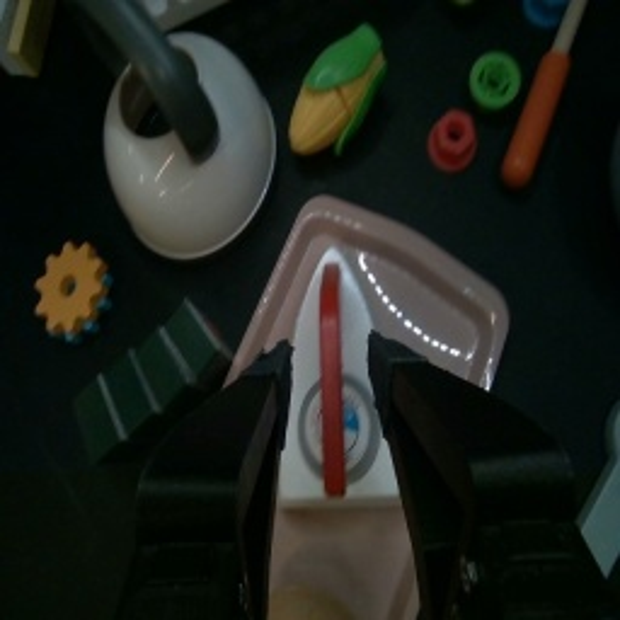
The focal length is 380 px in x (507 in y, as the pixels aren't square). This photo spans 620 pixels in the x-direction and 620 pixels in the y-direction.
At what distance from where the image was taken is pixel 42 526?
0.255 meters

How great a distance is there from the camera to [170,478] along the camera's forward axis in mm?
72

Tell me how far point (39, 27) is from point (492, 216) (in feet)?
1.363

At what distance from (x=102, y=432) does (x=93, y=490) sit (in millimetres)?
49

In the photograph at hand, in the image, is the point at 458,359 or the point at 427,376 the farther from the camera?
the point at 458,359

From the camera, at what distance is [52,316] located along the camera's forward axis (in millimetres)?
272

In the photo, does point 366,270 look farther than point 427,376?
Yes

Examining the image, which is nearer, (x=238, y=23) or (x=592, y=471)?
(x=592, y=471)

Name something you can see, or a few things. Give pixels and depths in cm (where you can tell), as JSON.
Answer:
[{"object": "red-handled iron", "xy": [330, 328]}, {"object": "orange-handled screwdriver", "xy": [541, 98], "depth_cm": 25.7}, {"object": "red nut", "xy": [451, 139], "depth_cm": 27.2}, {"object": "pink tray", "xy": [449, 291], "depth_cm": 24.5}, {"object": "green nut", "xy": [492, 78], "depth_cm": 26.9}]

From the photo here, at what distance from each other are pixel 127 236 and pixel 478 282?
25.8 cm

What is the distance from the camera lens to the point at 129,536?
0.246m

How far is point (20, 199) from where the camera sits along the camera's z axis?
320 mm

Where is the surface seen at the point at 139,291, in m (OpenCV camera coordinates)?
(-0.129, -0.009, 0.283)

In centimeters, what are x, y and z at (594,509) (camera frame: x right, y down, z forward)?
(15.6, 8.4, 20.8)

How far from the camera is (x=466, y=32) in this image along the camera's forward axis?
0.292 m

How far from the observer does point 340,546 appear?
0.740ft

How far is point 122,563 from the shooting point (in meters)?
0.243

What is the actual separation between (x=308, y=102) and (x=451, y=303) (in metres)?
0.140
